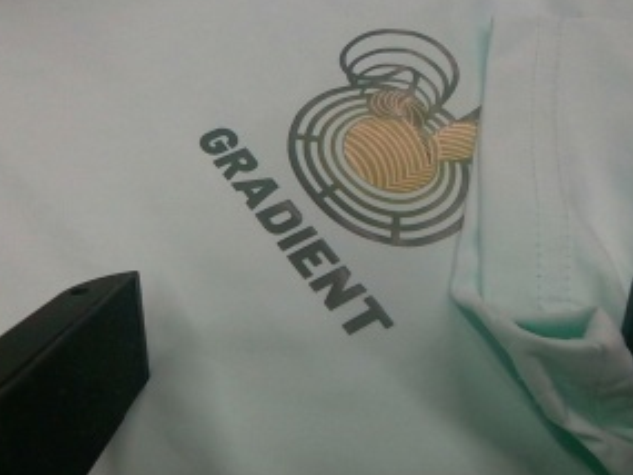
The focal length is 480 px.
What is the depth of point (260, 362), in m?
0.095
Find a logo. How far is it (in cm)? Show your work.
Pixel: (380, 147)
Opposite edges: (293, 122), (471, 148)
Span in the image = sqrt((471 - 293)**2 + (148 - 122)**2) = 180 px
Physical span ~ 4.5 cm
Distance = focal length * physical span / span in the image = 480 * 4.5 / 180 = 12.0 cm
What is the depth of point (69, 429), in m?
0.063
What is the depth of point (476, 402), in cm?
7.9
